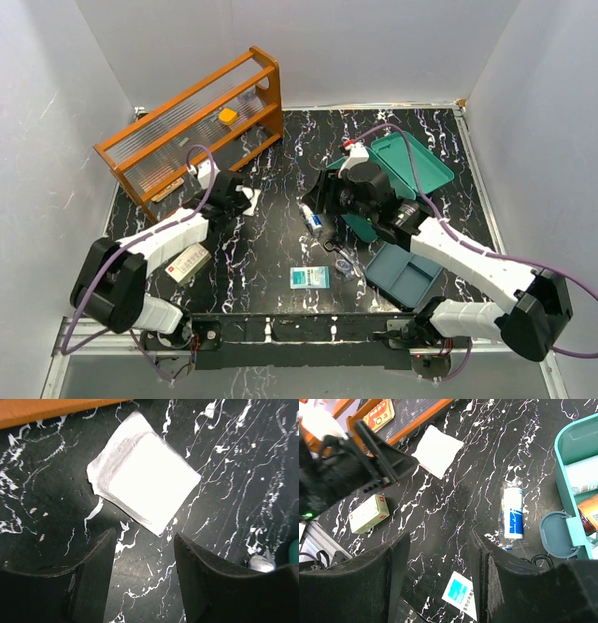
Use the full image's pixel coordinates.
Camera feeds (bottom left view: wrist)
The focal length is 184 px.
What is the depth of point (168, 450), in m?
0.21
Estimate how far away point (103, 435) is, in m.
0.19
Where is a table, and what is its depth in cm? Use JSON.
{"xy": [46, 515], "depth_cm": 18.3}
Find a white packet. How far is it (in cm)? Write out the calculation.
Location: (145, 484)
Edges: (106, 444), (181, 504)
Span in the image = √((181 − 106)² + (504 − 444)²) = 96 px
True span ≈ 10.8 cm
Distance from the camera = focal length × true span ÷ span in the image = 184 × 10.8 ÷ 96 = 20.7 cm
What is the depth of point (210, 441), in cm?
22.8
